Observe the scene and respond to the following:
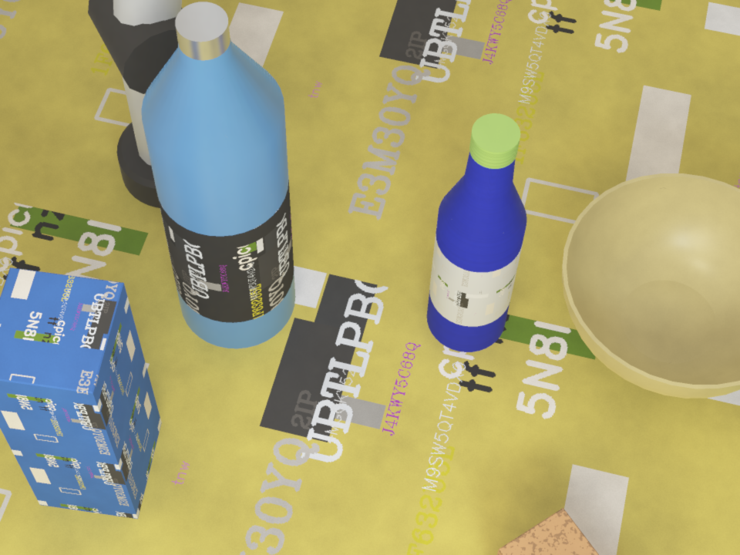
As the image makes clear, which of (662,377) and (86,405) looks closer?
(86,405)

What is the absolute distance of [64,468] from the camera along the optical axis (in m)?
0.868

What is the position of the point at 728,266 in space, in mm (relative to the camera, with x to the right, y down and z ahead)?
(275, -9, 1028)

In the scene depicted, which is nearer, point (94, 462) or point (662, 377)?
point (94, 462)

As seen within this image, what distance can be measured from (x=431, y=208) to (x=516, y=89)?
14.4 centimetres

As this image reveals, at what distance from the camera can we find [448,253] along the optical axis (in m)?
0.904

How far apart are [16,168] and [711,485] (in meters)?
0.594

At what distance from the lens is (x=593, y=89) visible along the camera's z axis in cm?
113.7

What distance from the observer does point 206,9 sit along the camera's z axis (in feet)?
2.505

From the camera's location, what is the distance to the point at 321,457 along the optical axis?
0.958 meters

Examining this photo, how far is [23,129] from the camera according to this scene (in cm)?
110.4

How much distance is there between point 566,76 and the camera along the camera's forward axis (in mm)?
1144

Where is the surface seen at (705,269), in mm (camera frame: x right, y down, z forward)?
(259, -6, 1035)

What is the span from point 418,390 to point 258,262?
0.165m

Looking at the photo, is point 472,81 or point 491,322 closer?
point 491,322

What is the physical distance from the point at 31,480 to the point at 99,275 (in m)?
0.195

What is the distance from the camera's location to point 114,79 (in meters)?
1.133

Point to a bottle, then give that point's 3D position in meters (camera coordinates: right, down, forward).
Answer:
(222, 183), at (-0.090, -0.058, 0.820)
